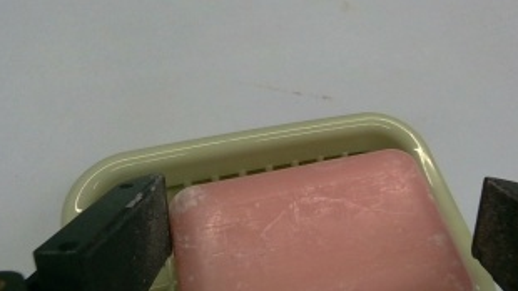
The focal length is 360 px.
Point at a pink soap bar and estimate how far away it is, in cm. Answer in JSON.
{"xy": [321, 268], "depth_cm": 9.3}
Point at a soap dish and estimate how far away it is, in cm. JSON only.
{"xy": [219, 158], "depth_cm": 12.4}
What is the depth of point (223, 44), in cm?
18.7
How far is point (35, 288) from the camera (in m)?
0.061
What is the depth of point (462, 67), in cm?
19.5
